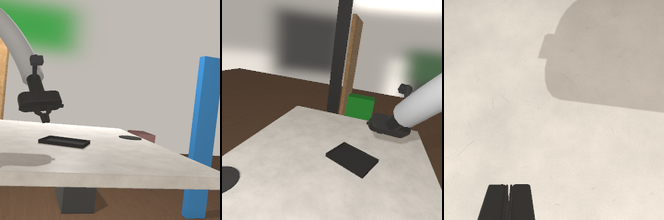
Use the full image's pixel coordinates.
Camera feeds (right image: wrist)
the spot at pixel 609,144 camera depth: 24.0cm
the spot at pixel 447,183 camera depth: 23.7cm
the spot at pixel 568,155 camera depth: 23.9cm
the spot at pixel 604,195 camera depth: 22.5cm
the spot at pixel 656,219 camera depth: 21.7cm
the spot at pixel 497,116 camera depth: 25.7cm
